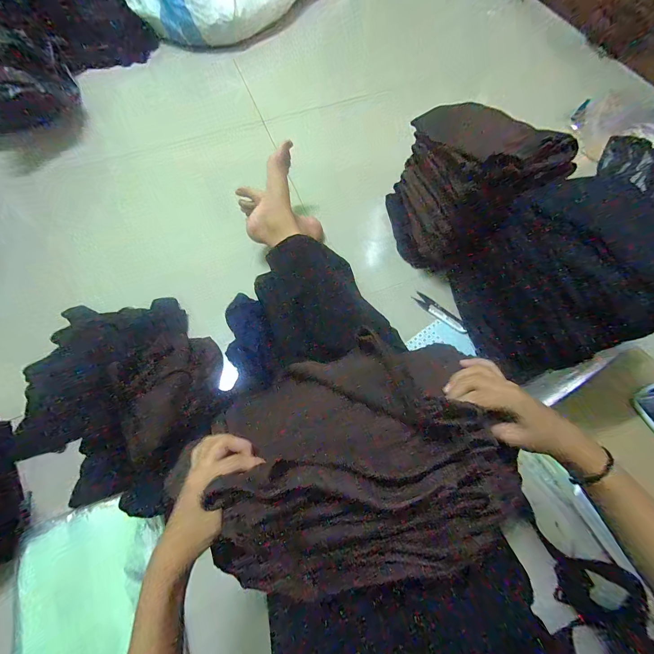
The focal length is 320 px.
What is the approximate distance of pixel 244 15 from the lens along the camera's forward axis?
3.154 feet

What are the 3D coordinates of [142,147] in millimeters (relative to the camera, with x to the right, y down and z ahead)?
(-547, -534, 941)

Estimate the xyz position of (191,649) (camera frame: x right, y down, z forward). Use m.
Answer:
(-0.181, 0.430, 0.423)

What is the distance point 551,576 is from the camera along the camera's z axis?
0.455 metres

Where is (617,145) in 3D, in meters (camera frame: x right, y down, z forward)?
(0.653, -0.409, 0.714)

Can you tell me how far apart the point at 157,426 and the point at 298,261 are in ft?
1.204

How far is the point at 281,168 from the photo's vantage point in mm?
615

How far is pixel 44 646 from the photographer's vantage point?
1.356 ft

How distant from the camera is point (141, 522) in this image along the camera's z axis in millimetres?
470

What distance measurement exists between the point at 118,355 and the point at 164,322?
0.093 m

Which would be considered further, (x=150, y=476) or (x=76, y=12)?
(x=76, y=12)

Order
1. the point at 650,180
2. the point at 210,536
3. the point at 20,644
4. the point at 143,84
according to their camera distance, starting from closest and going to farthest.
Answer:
the point at 210,536
the point at 20,644
the point at 650,180
the point at 143,84

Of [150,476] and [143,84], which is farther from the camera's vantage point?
[143,84]

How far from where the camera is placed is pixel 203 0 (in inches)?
35.40

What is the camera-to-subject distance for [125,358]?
0.546 m

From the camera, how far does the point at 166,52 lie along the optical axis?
1021 millimetres

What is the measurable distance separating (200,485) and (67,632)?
0.377 m

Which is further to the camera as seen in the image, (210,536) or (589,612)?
(589,612)

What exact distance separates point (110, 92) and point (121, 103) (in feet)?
0.130

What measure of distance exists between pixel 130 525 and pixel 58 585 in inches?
4.11

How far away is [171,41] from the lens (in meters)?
1.009

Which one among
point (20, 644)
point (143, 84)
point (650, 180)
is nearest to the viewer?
point (20, 644)

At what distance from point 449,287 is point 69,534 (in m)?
0.764
